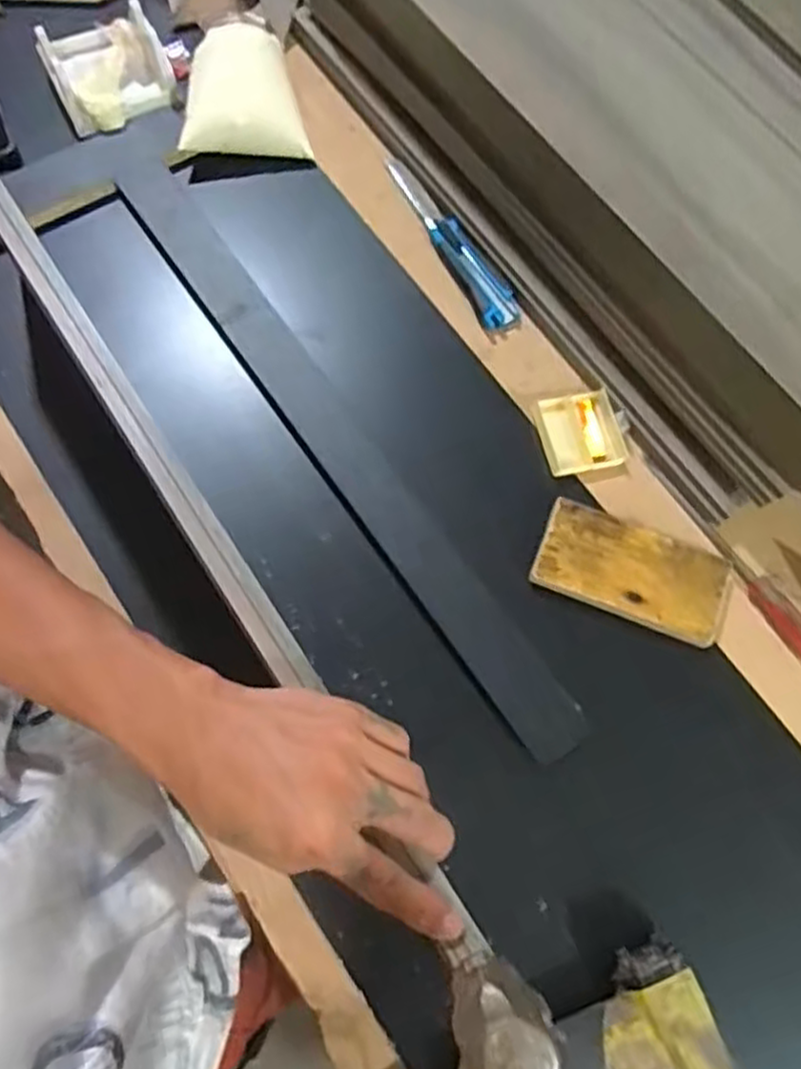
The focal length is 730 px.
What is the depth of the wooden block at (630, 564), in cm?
60.0
